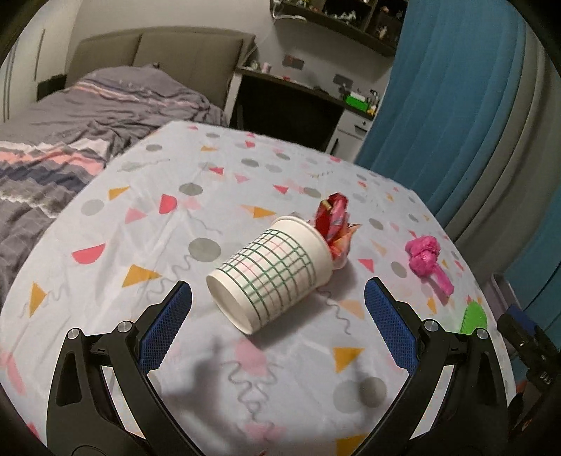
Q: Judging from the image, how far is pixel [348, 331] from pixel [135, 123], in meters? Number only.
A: 0.934
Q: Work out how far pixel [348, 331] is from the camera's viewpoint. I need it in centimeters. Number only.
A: 17.8
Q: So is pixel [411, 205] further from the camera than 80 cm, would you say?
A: No
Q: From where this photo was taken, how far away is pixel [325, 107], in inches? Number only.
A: 49.6
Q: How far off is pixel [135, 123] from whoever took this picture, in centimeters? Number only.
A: 64.5
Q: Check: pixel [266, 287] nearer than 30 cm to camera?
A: Yes
